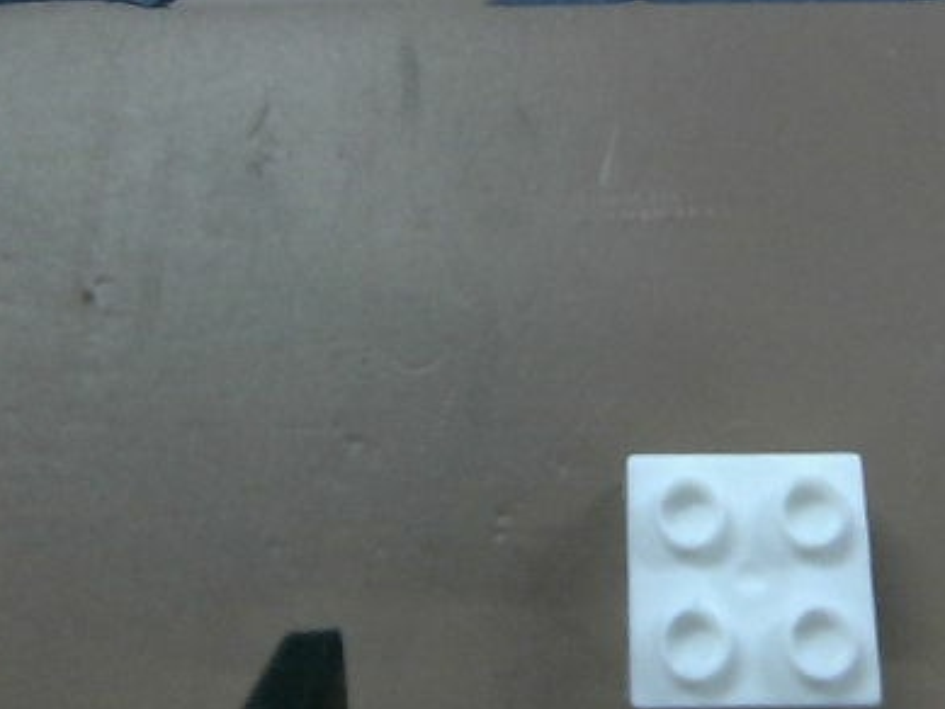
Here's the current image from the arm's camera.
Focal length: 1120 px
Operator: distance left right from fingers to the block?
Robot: Right by 0.7 centimetres
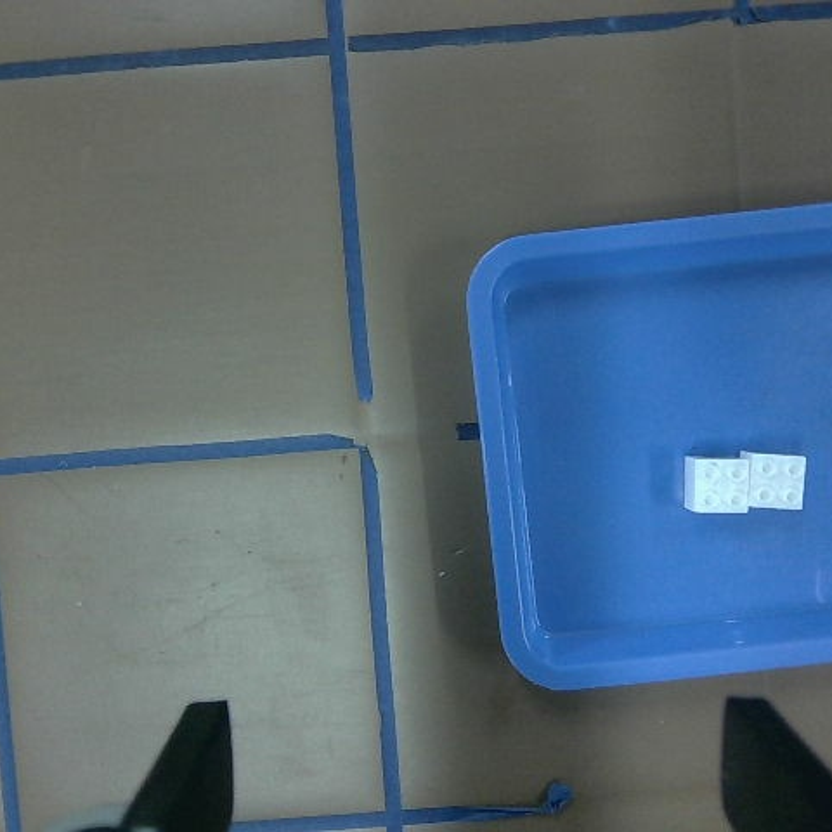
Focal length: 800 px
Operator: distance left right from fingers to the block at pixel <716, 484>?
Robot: Right by 16.5 centimetres
